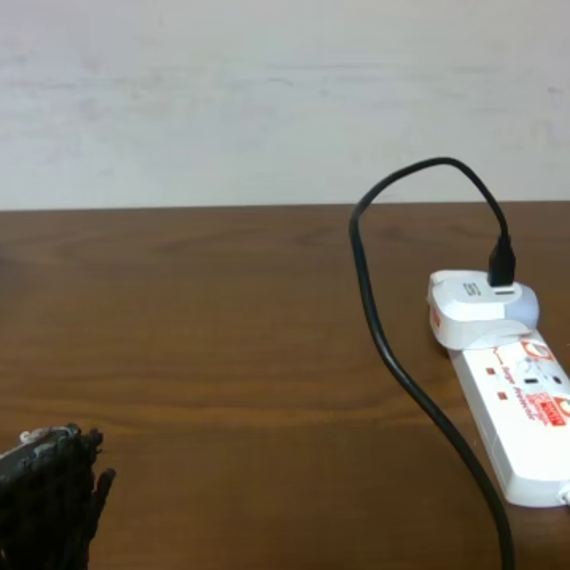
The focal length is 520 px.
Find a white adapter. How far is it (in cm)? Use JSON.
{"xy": [540, 430], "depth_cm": 28.7}
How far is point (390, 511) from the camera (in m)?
0.270
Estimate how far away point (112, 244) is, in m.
0.536
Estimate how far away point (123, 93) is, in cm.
54.6
